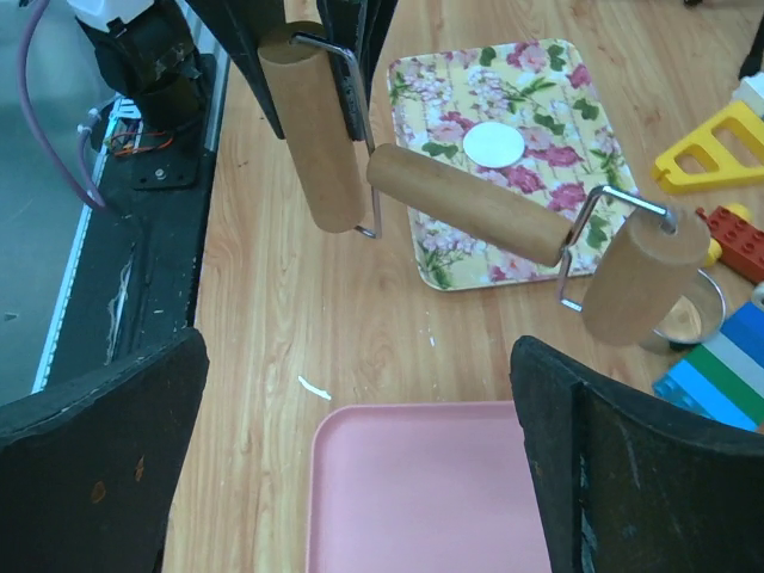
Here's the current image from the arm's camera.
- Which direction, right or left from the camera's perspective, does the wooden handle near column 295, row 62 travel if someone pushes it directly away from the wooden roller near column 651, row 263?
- Left.
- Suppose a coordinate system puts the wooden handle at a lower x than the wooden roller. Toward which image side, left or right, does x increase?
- Right.
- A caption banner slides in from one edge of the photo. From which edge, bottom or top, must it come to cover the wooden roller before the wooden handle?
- Bottom.
